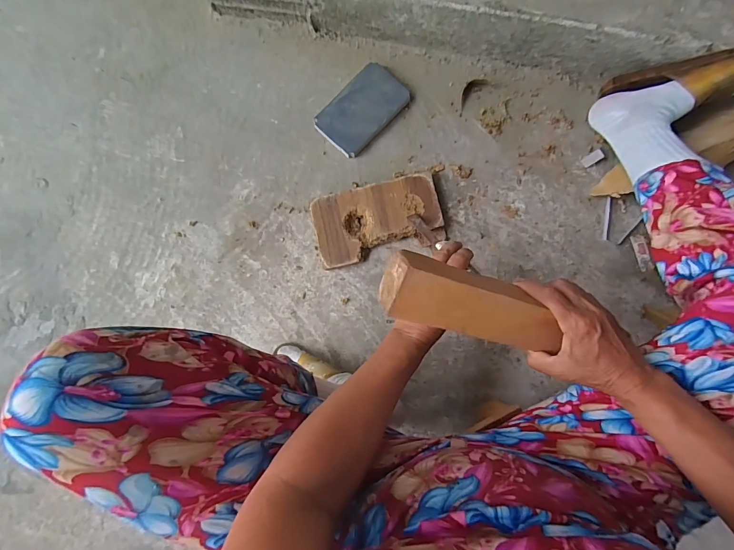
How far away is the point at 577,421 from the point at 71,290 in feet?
2.621

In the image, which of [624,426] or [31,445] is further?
[624,426]

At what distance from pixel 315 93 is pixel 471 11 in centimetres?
28.1

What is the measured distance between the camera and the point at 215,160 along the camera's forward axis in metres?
0.655

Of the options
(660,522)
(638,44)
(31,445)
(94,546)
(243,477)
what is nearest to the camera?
(31,445)

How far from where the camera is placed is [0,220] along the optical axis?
2.145 ft

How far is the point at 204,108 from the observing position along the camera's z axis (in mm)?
660

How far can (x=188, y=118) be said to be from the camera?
2.168ft

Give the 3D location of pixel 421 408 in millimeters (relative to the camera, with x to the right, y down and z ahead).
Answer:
(91, 224, 615)

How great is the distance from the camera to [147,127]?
0.660 metres

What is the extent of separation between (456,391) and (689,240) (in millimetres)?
379

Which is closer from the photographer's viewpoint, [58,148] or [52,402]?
[52,402]

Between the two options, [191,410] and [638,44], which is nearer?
[191,410]

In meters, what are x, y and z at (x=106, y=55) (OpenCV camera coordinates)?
(-0.471, -0.397, 0.664)

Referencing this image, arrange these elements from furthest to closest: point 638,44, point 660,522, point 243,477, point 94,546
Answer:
point 94,546
point 638,44
point 660,522
point 243,477

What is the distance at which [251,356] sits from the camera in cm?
38.5

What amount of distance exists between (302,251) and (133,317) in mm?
316

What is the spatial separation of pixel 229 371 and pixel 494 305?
0.837ft

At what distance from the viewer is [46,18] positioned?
0.664 meters

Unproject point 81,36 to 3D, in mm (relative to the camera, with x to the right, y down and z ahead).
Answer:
(-514, -430, 660)

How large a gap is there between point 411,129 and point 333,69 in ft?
0.591

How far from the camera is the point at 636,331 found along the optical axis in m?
0.616

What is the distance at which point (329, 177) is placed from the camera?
2.137 feet
